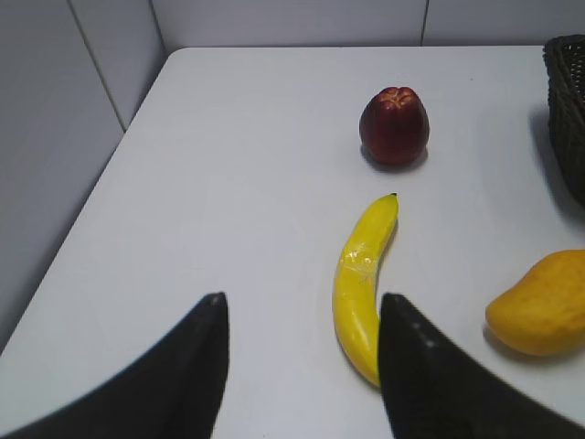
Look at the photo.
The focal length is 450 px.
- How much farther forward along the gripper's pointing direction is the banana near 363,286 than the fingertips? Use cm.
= 22.9
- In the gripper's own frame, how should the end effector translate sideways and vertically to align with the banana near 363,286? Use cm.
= right: 5.4; down: 12.2
